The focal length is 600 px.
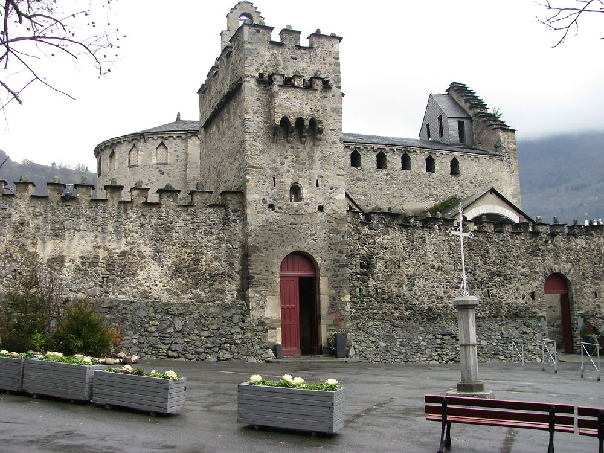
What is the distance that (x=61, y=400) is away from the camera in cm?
1148

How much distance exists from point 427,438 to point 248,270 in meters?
11.9

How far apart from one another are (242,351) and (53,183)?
8071mm

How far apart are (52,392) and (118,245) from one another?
8.63m

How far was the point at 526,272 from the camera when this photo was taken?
1058 inches

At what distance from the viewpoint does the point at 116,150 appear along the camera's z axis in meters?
34.6

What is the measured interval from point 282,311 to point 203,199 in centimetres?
475

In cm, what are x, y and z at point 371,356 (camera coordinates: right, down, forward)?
(248, 463, 2147)

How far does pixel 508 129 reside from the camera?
128 ft

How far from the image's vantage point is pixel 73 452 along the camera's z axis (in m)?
7.92

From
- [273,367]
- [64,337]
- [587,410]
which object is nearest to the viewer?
[587,410]

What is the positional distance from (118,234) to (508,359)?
16.4 m

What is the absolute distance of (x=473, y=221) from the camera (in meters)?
26.2

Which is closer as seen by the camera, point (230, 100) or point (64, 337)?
point (64, 337)

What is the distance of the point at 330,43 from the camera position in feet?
74.5

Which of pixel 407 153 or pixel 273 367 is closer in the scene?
pixel 273 367

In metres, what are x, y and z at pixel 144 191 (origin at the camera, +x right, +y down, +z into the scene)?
(-5.30, -1.19, 20.36)

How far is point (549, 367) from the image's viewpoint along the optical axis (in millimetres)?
22344

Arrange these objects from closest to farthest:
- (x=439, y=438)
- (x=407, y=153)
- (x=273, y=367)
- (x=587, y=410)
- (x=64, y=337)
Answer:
1. (x=587, y=410)
2. (x=439, y=438)
3. (x=64, y=337)
4. (x=273, y=367)
5. (x=407, y=153)

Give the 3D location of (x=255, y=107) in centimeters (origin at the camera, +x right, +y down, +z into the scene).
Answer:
(-165, -419, 2130)

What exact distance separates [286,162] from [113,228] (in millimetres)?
6301

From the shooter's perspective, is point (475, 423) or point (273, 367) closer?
point (475, 423)

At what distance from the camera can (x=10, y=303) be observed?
15.9 metres
